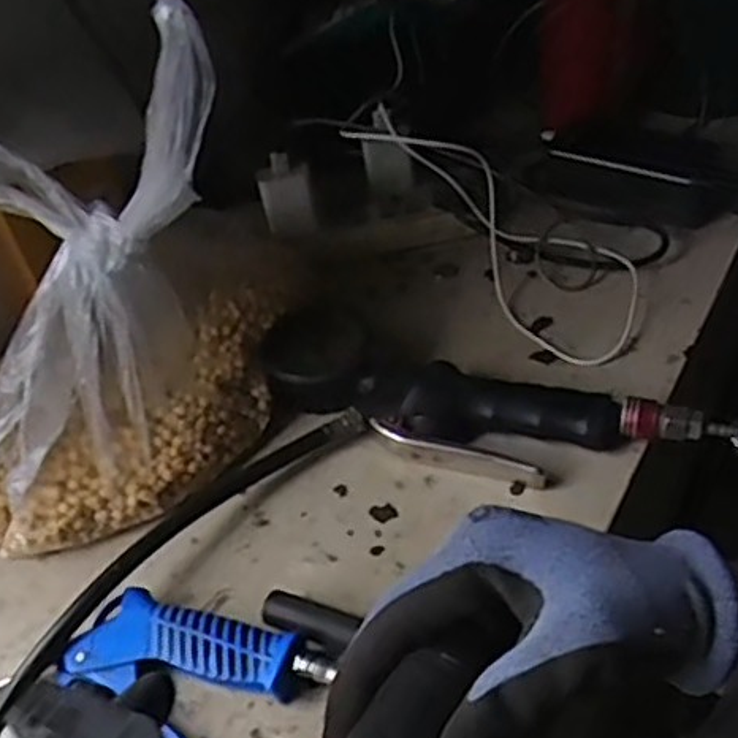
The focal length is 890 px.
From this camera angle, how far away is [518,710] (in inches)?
10.96

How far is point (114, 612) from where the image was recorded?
1.659 feet

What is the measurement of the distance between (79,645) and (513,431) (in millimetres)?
279

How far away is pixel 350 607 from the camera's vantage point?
508mm

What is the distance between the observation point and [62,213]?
1.674 feet

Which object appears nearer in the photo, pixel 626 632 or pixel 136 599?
pixel 626 632

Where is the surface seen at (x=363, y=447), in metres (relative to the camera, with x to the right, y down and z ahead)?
(-0.003, 0.050, 0.578)

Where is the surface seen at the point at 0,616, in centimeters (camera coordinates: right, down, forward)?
(-21.2, 14.3, 53.5)

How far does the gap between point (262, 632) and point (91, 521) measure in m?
0.139

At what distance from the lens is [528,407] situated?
561 mm

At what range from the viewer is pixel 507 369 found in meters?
0.618

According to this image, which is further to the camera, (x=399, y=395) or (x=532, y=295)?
(x=532, y=295)

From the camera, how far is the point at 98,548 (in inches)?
21.83

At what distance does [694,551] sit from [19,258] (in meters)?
0.488

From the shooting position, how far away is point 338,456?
57.8 centimetres

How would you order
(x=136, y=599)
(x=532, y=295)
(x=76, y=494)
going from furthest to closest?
(x=532, y=295), (x=76, y=494), (x=136, y=599)

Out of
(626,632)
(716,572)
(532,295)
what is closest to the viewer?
(626,632)

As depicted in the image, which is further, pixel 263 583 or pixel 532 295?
pixel 532 295

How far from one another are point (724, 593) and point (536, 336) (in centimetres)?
34.2

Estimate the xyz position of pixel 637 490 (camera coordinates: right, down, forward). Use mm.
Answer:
(240, 108, 786)

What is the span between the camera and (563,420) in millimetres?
555

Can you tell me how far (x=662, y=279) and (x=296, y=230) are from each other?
276 millimetres

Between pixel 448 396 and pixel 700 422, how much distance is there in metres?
0.157
